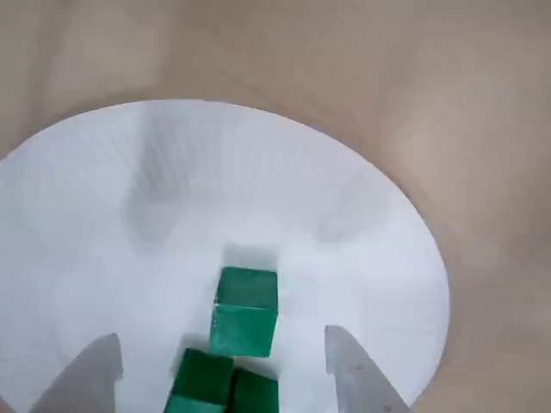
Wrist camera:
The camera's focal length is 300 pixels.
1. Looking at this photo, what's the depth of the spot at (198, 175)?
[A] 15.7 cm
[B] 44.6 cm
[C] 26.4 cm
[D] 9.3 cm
D
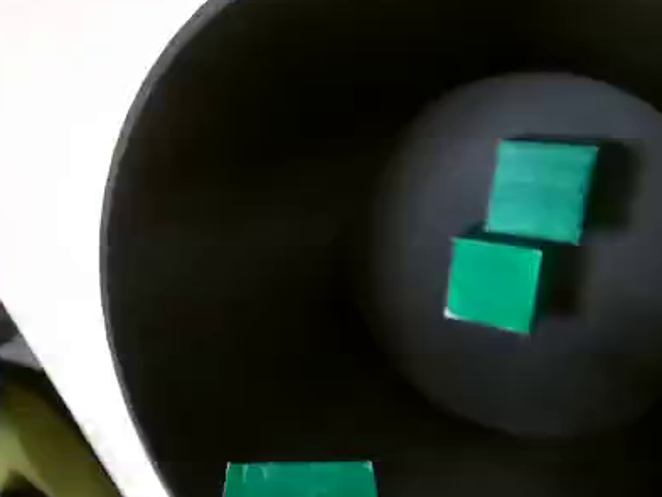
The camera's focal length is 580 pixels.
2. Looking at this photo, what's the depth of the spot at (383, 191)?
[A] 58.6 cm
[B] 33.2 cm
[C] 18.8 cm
C
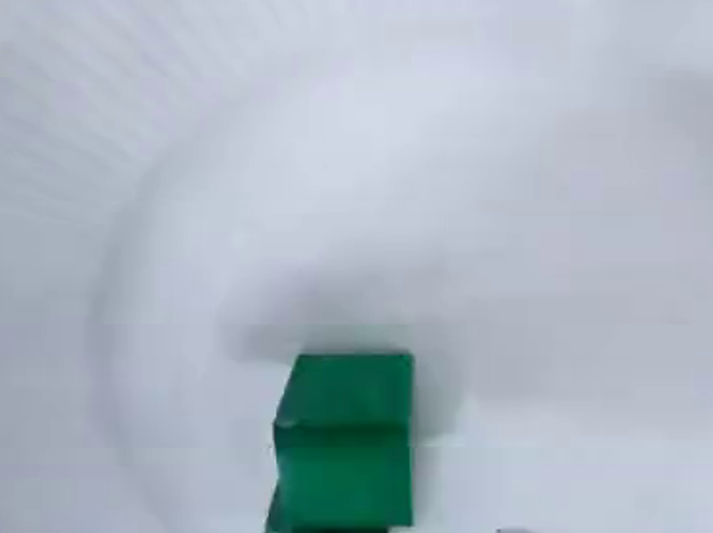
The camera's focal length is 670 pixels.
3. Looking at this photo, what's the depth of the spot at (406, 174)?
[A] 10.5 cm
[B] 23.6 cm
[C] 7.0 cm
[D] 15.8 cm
A
